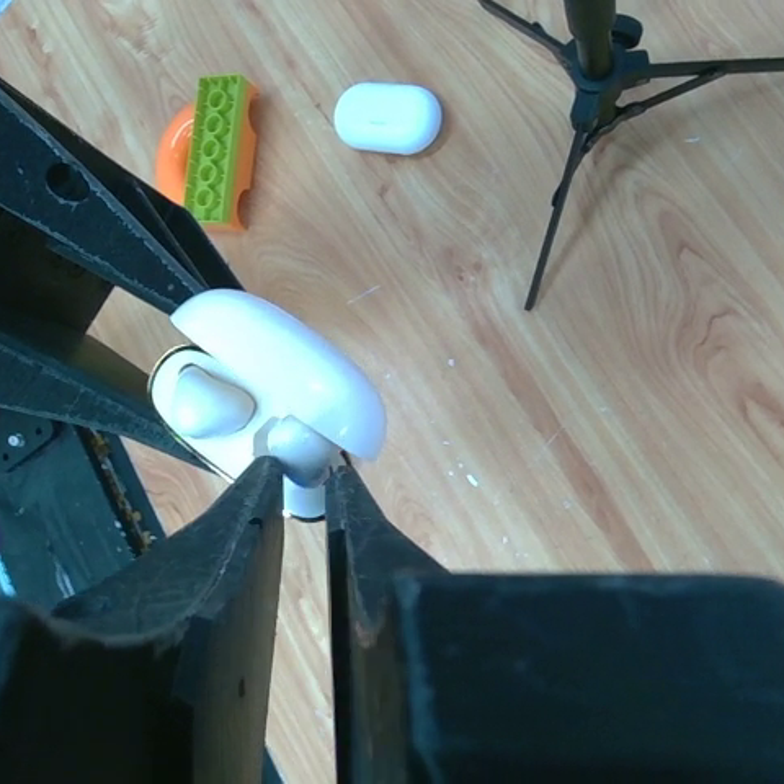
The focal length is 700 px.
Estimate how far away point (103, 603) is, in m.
0.07
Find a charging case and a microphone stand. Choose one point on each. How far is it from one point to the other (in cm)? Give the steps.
Charging case: pixel (387, 115), depth: about 41.6 cm
Microphone stand: pixel (610, 66), depth: about 31.2 cm
Offset in the image plane: about 9.3 cm
Depth offset = 41.6 - 31.2 = 10.4 cm
Total distance = sqrt(offset in the image plane^2 + depth offset^2) = sqrt(9.3^2 + 10.4^2) = 14.0 cm
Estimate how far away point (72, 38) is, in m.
0.55
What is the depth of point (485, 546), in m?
0.41
